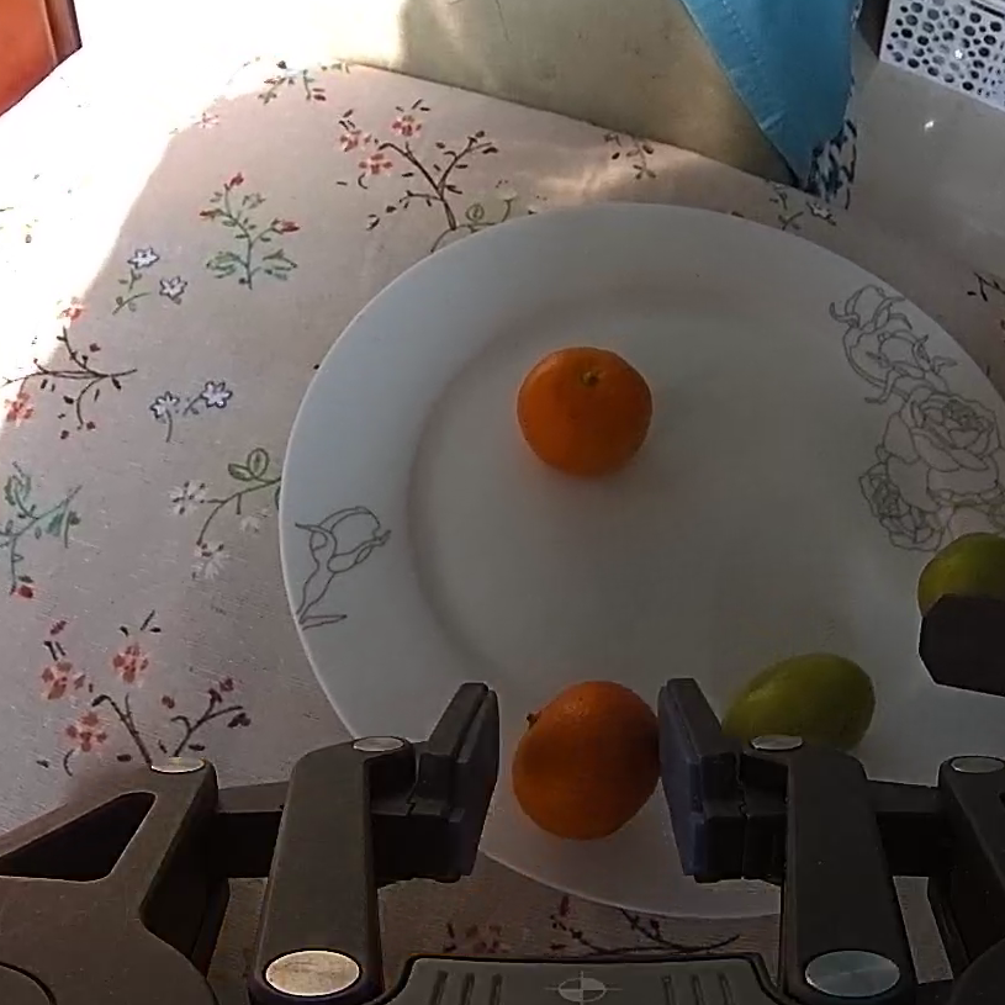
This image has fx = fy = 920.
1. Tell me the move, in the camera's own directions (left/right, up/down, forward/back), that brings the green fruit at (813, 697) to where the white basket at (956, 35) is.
418 mm to the right; 608 mm up; 808 mm forward
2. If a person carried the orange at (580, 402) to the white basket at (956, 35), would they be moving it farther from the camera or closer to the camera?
farther
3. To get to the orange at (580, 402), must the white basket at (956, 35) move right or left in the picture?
left
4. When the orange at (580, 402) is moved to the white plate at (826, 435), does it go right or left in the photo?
right
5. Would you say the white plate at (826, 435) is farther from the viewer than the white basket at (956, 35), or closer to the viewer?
closer
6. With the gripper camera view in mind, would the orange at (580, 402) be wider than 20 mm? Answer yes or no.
yes
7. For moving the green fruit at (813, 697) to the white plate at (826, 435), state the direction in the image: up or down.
up
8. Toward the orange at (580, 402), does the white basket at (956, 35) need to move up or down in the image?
down
